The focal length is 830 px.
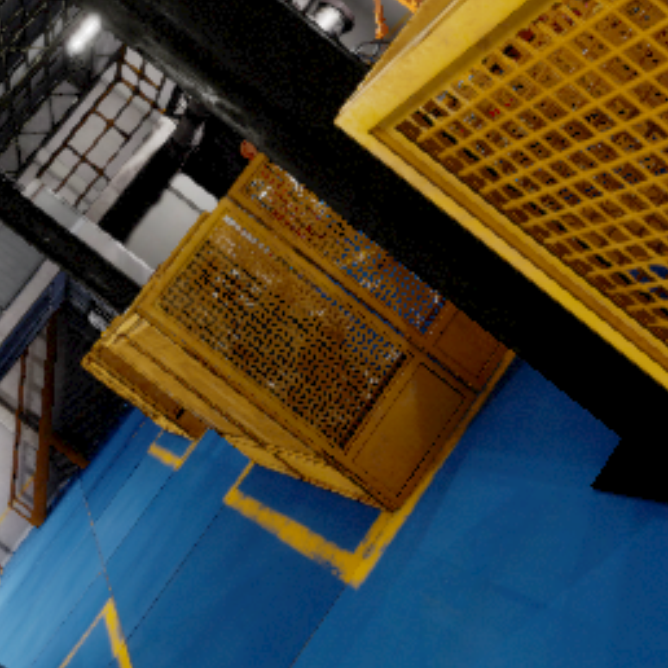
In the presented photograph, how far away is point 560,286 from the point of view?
171 cm

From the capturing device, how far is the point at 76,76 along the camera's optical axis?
2875cm

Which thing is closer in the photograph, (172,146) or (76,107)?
(172,146)

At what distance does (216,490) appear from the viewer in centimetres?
1027

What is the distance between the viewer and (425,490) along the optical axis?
19.0ft

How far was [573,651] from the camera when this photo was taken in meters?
3.76

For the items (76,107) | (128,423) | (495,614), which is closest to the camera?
(495,614)

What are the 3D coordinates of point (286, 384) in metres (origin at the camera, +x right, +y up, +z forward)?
(-0.38, -0.35, 5.89)

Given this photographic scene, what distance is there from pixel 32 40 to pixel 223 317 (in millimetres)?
20691

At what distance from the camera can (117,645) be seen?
30.2 feet

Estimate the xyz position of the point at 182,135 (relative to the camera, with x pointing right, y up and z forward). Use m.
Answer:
(-3.18, 4.09, 16.65)

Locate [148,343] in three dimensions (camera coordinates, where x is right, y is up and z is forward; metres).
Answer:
(-1.54, -0.07, 6.62)

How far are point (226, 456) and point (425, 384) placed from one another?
550cm

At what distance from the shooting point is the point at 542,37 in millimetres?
1821

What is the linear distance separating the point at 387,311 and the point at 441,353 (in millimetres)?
484

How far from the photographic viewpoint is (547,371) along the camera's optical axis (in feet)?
13.1

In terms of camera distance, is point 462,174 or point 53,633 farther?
point 53,633

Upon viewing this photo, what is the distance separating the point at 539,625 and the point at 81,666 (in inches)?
300

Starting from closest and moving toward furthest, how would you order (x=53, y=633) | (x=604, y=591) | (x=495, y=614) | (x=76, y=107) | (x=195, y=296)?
(x=604, y=591), (x=495, y=614), (x=195, y=296), (x=53, y=633), (x=76, y=107)

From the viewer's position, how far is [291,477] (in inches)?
324

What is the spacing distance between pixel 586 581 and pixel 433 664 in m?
0.94

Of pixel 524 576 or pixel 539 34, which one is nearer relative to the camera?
pixel 539 34

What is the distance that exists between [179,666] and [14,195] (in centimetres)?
657
